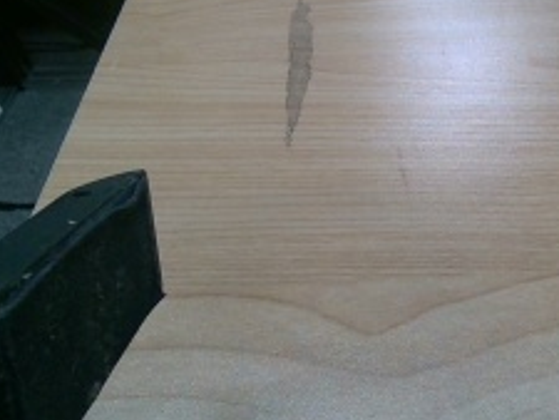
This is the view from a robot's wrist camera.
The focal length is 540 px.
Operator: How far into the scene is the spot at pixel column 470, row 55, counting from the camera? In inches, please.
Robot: 7.8
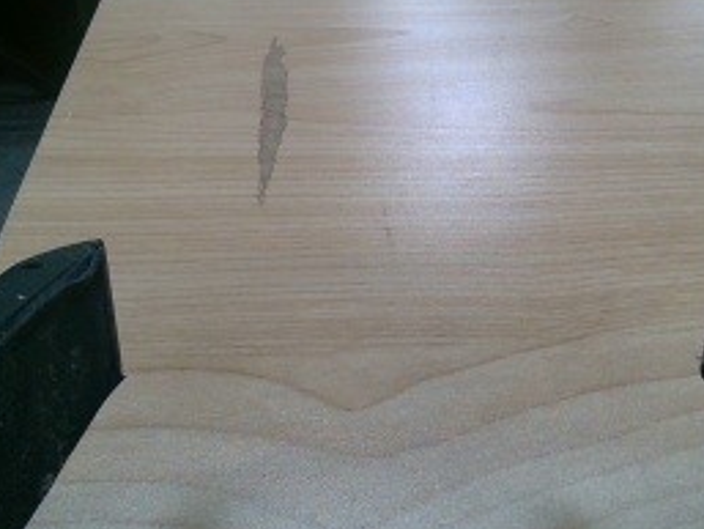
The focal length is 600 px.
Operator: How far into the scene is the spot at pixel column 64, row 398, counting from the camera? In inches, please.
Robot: 2.9
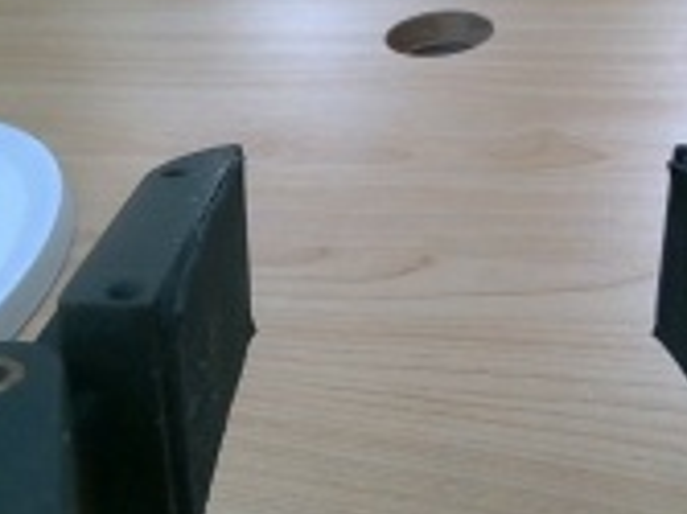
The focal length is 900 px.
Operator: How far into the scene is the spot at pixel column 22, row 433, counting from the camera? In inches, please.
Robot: 2.6
